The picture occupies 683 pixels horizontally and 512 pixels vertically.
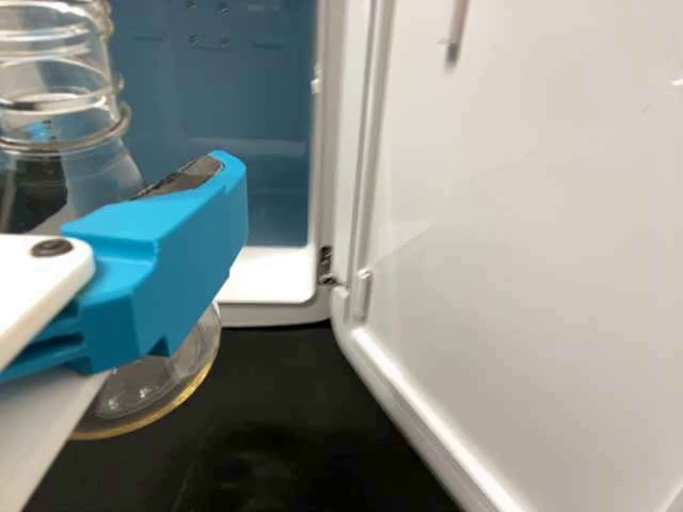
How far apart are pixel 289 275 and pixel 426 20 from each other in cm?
23.5

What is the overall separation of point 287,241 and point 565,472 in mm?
304

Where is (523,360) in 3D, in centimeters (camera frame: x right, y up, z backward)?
(7.9, -4.4, -19.8)

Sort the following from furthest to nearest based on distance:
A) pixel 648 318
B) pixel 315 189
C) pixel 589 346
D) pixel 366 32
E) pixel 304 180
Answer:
pixel 304 180 → pixel 315 189 → pixel 366 32 → pixel 589 346 → pixel 648 318

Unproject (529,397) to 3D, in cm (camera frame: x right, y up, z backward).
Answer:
(8.2, -6.0, -19.8)

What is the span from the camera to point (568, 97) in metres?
0.157

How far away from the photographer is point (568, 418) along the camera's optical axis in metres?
0.182

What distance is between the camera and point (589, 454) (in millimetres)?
177

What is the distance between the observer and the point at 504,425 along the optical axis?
0.709 feet

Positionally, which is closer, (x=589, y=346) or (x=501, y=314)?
(x=589, y=346)

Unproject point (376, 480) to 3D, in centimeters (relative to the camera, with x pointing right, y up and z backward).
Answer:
(2.2, -12.7, -26.6)

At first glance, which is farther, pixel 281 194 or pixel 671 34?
pixel 281 194

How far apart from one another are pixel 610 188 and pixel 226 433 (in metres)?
0.248

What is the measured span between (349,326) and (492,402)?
129mm

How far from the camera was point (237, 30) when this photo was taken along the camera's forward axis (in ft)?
1.481

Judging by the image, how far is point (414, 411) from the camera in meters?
0.273

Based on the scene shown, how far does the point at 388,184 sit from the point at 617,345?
142 millimetres

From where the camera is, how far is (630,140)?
14.1 centimetres

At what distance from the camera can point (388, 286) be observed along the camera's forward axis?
0.931 feet

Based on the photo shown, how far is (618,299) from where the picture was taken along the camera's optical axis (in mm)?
154

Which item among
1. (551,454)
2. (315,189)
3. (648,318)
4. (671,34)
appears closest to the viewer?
(671,34)

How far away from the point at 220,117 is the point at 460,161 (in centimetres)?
35.0

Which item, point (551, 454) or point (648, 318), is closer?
point (648, 318)
